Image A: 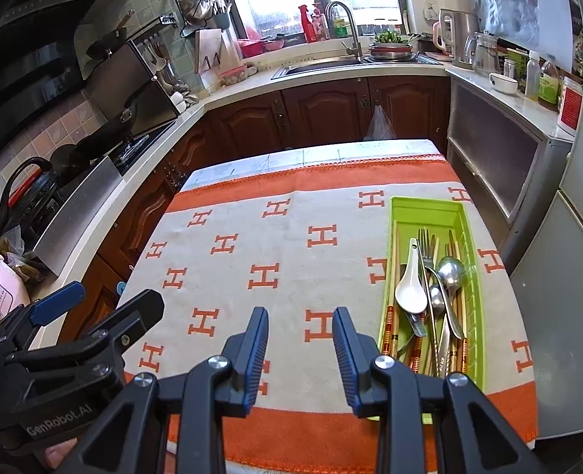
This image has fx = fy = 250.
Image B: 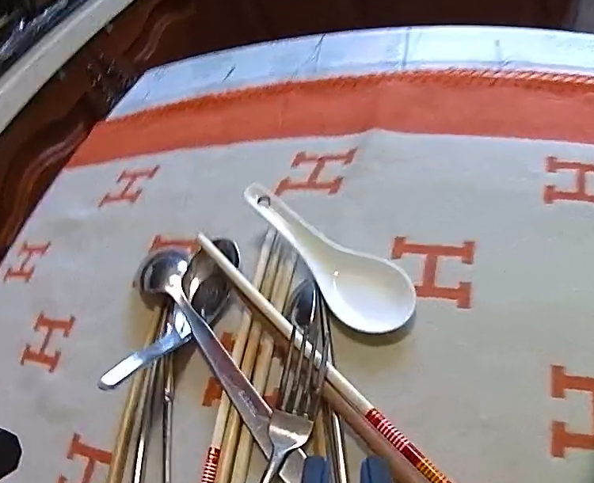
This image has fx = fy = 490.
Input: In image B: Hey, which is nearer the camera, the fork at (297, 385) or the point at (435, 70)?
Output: The fork at (297, 385).
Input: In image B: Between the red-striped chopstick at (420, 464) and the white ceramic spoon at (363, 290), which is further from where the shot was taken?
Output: Looks like the white ceramic spoon.
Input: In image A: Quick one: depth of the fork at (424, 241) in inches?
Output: It's roughly 12.8 inches from the lens.
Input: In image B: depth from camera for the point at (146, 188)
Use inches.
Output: It's about 15.5 inches away.
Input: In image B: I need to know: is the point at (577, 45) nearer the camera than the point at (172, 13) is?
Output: yes
